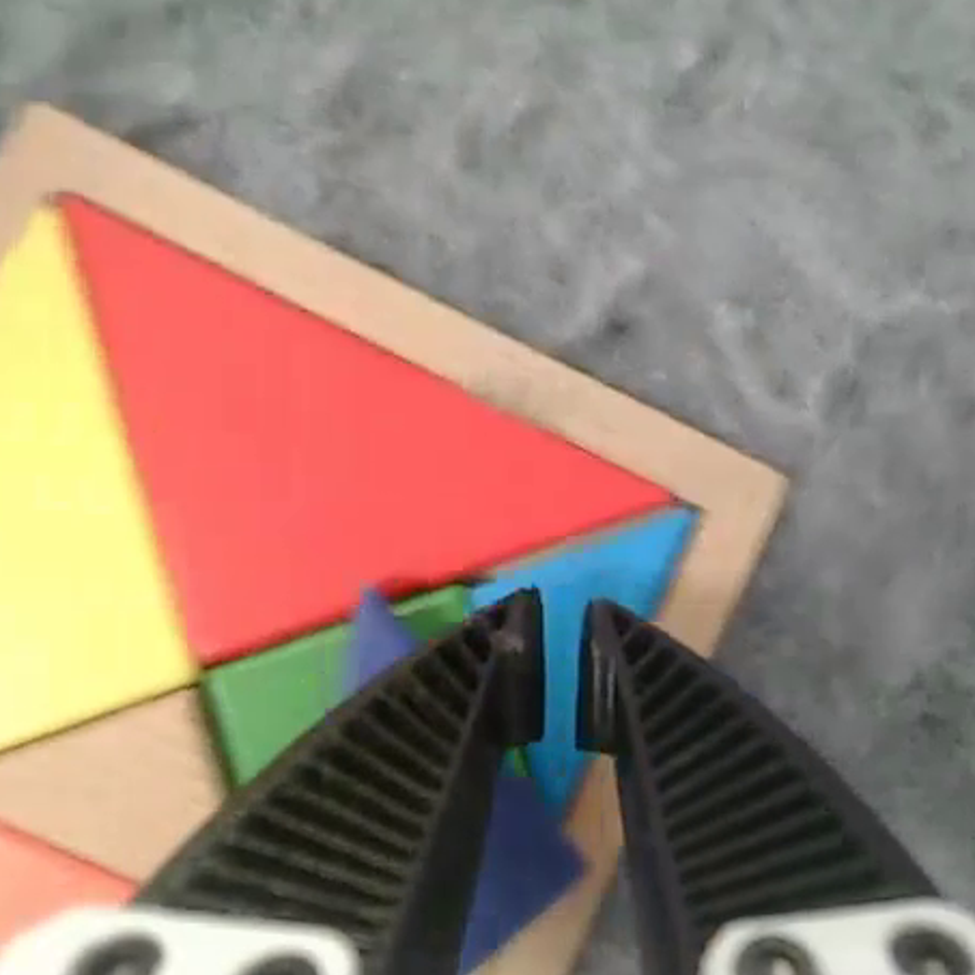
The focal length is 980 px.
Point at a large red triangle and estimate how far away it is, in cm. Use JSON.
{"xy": [315, 468], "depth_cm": 13.8}
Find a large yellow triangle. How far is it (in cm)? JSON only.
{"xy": [44, 616], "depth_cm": 13.0}
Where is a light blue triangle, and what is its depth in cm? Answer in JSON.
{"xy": [627, 564], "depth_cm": 14.4}
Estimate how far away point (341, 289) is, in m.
0.142
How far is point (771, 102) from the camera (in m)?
0.167
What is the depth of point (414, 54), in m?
0.159
